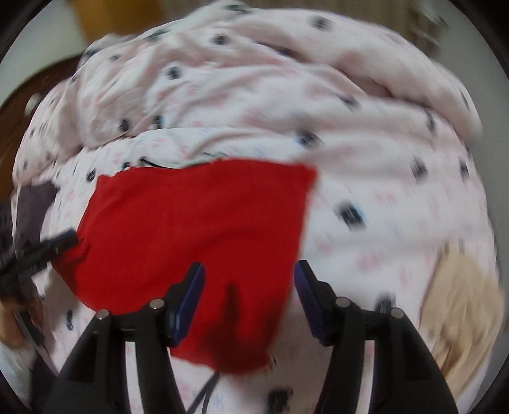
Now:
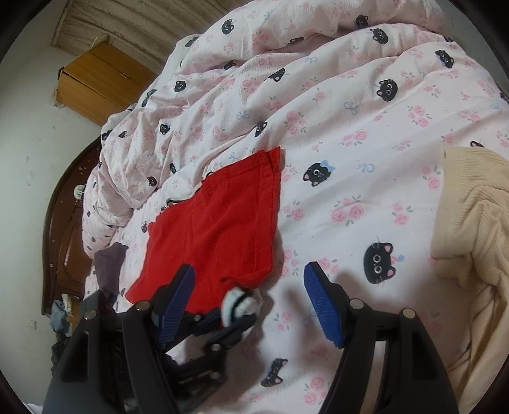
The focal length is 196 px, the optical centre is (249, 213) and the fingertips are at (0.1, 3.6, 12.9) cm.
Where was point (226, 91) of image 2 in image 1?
[284, 79]
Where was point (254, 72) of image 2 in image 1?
[322, 82]
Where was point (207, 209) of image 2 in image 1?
[208, 197]
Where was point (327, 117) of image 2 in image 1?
[371, 166]
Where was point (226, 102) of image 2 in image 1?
[280, 91]
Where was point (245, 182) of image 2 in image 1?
[274, 190]
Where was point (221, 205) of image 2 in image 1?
[233, 201]
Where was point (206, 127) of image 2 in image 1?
[237, 99]
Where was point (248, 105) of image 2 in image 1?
[306, 110]
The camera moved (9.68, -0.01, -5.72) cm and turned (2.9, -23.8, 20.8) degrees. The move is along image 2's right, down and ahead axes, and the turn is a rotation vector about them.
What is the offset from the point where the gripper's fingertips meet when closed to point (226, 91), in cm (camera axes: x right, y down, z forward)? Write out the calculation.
In image 1: (284, 79)
Lens distortion: large, but it mostly cancels out here
Corrected for the turn = (284, 79) rotated by (-2.9, 23.8, -20.8) degrees = (318, 59)
Parallax in x = 318 - 226 = 92 px
Pixels from centre = 318 - 249 = 69 px
Depth = (focal length * move right - pixels from centre * move ahead) / parallax = (196 * 9.68 - 69 * (-5.72)) / 92 = (1897.28 - (-394.68)) / 92 = 2291.96 / 92 = 24.9 cm
Right of the camera ≈ -3.5 cm
Down from the camera ≈ -18.2 cm
From the fingertips = (right, down, depth) - fingertips = (-3.5, -18.2, 24.9) - (0.1, 3.6, 12.9) = (-3.6, -21.8, 12.0) cm
Between the fingers? no
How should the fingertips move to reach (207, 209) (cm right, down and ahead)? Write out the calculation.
In image 1: (208, 197)
Lens distortion: small
Corrected for the turn = (208, 197) rotated by (-2.9, 23.8, -20.8) degrees = (288, 208)
Parallax in x = 288 - 207 = 81 px
Pixels from centre = 288 - 249 = 39 px
Depth = (focal length * move right - pixels from centre * move ahead) / parallax = (196 * 9.68 - 39 * (-5.72)) / 81 = (1897.28 - (-223.08)) / 81 = 2120.36 / 81 = 26.2 cm
Right of the camera = (x - centre x) * depth / focal length = (207 - 249) * 26.2 / 196 = -5.6 cm
Down from the camera = (y - centre y) * depth / focal length = (209 - 213) * 26.2 / 196 = -0.5 cm
From the fingertips = (right, down, depth) - fingertips = (-5.6, -0.5, 26.2) - (0.1, 3.6, 12.9) = (-5.7, -4.1, 13.3) cm
Between the fingers? no
